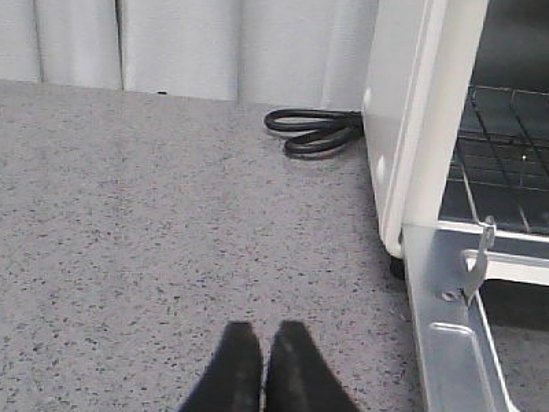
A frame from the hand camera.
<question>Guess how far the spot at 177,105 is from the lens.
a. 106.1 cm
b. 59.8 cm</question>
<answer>b</answer>
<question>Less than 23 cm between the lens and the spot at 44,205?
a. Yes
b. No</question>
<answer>b</answer>
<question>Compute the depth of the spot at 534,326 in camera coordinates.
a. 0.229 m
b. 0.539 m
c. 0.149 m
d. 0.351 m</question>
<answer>d</answer>
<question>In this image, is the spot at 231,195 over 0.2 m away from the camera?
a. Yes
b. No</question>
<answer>a</answer>
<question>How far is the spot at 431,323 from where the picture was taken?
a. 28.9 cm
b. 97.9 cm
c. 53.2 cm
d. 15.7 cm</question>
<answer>a</answer>
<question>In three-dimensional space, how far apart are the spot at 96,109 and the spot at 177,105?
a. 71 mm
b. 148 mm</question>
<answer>a</answer>
